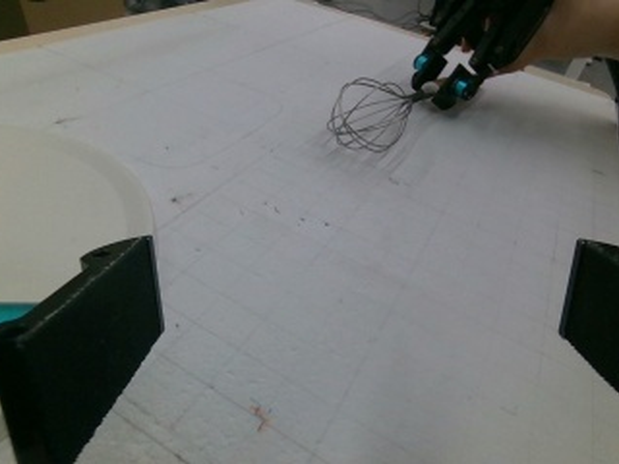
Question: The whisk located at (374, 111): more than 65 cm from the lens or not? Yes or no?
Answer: No

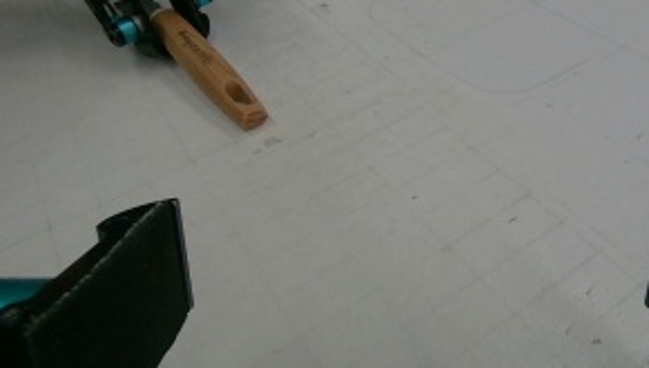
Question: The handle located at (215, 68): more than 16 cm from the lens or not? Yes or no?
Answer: Yes

